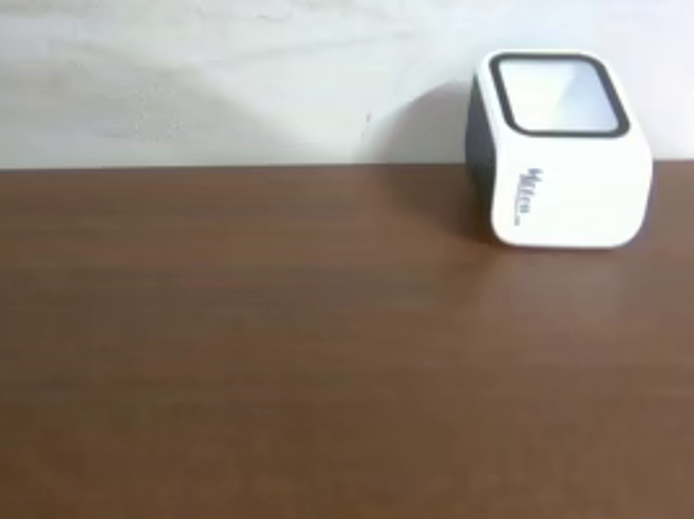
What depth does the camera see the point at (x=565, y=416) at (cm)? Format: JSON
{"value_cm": 40.3}
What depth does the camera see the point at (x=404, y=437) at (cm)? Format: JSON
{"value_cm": 37.7}
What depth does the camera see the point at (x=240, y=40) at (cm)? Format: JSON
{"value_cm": 59.2}
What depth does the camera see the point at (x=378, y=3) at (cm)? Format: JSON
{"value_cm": 59.8}
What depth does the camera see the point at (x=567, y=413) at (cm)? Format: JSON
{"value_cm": 40.4}
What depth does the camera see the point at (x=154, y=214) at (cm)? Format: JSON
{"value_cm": 55.0}
